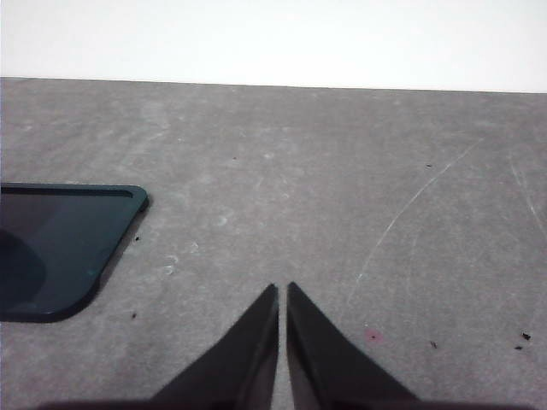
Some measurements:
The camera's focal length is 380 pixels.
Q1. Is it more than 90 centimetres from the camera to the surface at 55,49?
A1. No.

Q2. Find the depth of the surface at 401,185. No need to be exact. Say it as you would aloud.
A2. Forty centimetres.

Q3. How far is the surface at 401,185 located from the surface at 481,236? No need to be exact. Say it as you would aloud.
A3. Ten centimetres.

